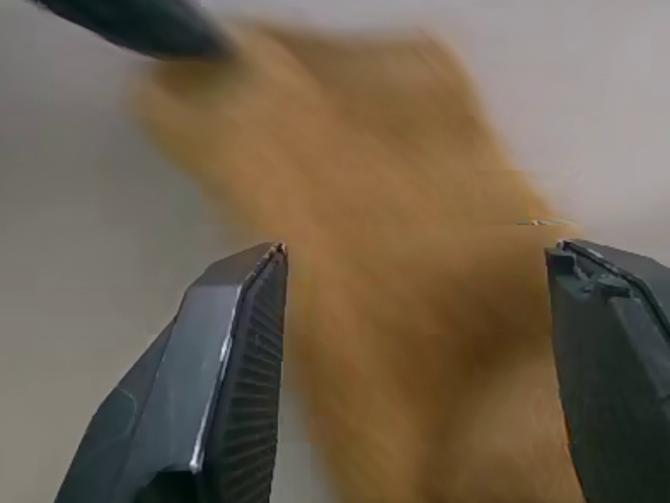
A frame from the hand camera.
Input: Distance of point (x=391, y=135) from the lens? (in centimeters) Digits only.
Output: 17
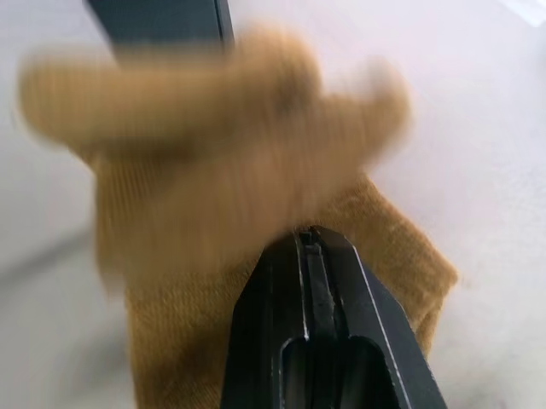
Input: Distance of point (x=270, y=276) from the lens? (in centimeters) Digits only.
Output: 7
